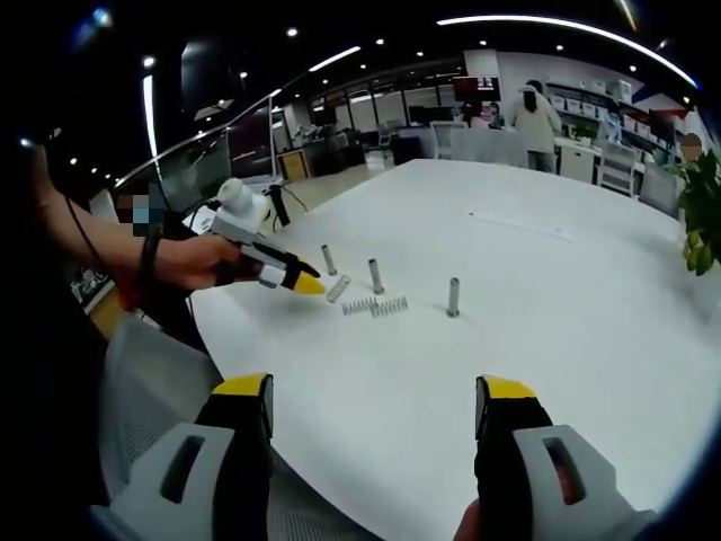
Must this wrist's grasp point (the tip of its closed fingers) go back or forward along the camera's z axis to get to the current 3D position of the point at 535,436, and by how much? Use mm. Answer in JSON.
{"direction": "back", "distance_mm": 81}

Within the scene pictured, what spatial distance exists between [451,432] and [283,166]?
5641mm

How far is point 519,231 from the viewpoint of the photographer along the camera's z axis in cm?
42.9

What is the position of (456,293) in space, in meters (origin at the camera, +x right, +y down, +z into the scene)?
(0.106, 0.022, 0.278)

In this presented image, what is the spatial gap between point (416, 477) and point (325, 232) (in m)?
0.541

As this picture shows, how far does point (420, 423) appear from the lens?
199 millimetres

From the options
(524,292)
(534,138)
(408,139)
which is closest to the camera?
(524,292)

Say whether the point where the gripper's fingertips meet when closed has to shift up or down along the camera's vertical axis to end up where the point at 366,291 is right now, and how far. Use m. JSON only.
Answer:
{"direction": "up", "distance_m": 0.037}

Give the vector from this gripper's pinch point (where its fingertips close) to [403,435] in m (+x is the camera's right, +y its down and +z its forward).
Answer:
(0.029, 0.093, 0.066)

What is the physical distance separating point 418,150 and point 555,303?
179.71 inches

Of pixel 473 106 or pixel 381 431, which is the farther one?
pixel 473 106

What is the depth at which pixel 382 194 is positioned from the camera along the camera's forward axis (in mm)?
741

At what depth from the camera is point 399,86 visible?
4269 millimetres

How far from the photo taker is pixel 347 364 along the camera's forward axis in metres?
0.273

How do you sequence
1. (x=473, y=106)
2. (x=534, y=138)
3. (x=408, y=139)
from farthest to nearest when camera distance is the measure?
(x=408, y=139) > (x=473, y=106) > (x=534, y=138)

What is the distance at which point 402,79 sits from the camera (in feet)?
13.548

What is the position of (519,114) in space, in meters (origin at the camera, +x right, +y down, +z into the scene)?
(1.465, -1.575, 1.581)

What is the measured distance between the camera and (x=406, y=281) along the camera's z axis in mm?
376

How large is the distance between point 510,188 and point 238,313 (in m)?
0.813

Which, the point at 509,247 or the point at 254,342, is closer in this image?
the point at 254,342

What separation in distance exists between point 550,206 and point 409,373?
1.962 ft

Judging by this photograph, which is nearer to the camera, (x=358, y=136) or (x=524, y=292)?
(x=524, y=292)

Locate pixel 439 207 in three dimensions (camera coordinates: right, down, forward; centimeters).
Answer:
(18.0, -17.4, 57.8)

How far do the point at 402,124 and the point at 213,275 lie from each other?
586.4 cm

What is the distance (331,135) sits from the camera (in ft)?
15.238

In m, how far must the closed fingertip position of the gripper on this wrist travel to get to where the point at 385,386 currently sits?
0.130

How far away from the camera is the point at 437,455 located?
0.548ft
